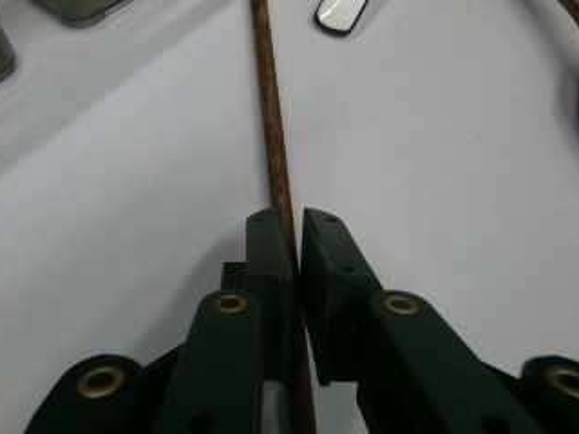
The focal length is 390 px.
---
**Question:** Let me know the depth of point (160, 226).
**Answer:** 4.5 inches

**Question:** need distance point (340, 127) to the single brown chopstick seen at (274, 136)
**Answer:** 1.0 inches

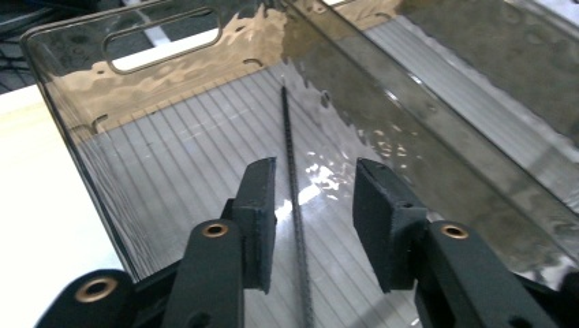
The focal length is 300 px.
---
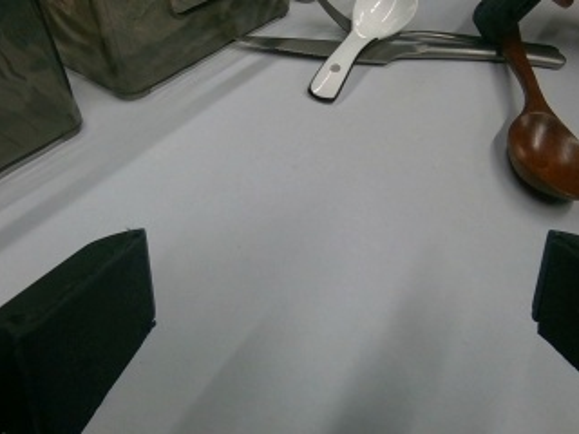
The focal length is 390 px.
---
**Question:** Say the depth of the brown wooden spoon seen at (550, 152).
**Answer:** 7.2 inches

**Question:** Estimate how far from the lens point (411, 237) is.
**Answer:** 6.5 inches

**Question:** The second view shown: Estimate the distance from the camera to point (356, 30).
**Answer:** 7.7 inches

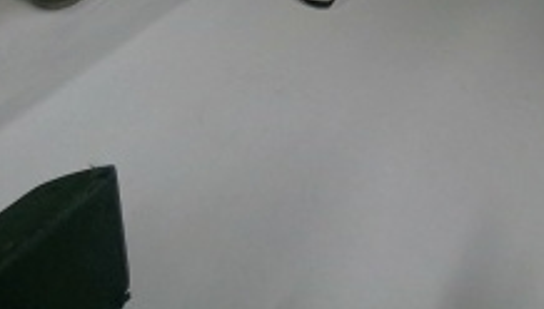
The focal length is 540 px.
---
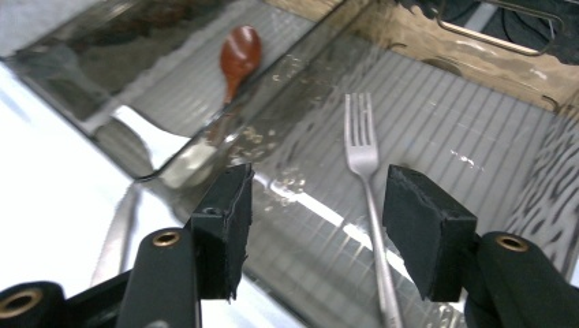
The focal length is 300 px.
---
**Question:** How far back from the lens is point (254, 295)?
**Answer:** 7.4 inches

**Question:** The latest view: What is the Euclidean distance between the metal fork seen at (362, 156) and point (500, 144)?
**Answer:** 4.2 inches

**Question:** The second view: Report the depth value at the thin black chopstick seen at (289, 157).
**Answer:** 8.8 inches

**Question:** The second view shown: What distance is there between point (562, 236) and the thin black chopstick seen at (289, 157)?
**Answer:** 6.4 inches

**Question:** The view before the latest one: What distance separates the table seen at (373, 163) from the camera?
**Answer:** 6.8 inches

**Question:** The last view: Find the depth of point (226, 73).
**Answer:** 11.0 inches

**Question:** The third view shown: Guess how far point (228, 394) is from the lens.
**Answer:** 4.8 inches

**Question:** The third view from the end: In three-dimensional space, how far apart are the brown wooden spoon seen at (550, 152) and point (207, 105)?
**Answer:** 6.9 inches

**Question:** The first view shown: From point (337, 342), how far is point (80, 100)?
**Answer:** 4.7 inches

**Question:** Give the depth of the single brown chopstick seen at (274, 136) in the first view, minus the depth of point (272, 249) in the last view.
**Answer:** -2.7 inches

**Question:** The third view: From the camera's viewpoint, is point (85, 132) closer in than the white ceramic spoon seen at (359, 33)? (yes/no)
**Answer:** yes

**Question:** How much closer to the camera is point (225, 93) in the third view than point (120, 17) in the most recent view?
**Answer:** 1.5 inches

